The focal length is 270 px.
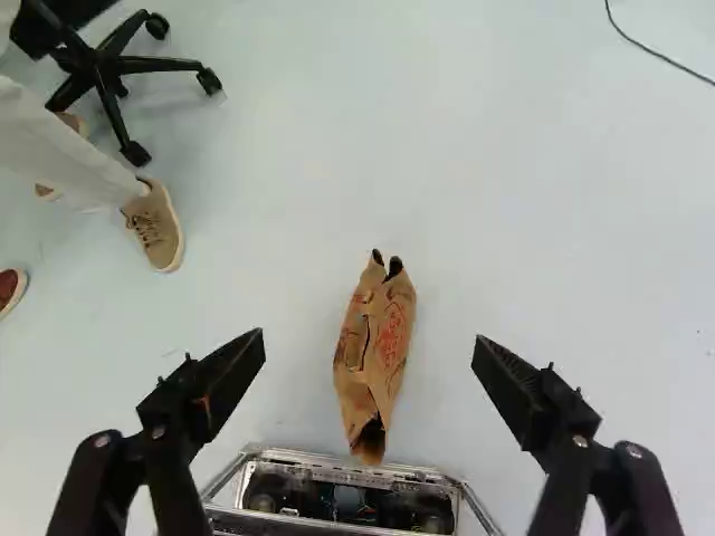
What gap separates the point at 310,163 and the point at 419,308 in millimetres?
623

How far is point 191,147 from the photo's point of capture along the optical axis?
95.1 cm

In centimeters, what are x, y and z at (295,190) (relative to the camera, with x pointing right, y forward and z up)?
(-24.7, 91.1, 30.0)

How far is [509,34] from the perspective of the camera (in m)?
1.061

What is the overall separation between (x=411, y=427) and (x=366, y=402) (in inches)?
16.32

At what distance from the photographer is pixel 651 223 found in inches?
34.28

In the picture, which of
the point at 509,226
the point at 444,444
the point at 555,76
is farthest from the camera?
the point at 555,76

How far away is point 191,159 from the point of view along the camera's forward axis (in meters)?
0.942

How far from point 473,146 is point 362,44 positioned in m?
0.619

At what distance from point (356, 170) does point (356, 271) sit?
36.7cm

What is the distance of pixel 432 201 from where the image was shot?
0.891m

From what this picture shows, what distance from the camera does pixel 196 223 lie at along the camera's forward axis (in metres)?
0.889

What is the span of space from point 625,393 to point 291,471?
94.2 centimetres

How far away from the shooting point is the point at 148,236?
2.551ft

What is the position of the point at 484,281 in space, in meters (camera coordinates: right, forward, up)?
(0.361, 0.825, -0.011)

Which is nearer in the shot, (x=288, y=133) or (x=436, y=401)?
(x=436, y=401)

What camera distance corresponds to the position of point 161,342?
2.650ft

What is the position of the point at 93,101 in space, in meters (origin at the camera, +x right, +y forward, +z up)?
(-1.062, 0.996, 0.685)

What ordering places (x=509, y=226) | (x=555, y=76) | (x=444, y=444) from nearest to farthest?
(x=444, y=444)
(x=509, y=226)
(x=555, y=76)

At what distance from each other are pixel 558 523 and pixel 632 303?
41.60 inches

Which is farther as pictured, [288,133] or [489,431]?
[288,133]

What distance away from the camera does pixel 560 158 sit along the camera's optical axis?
92.2 centimetres

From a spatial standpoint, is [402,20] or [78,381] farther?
[402,20]
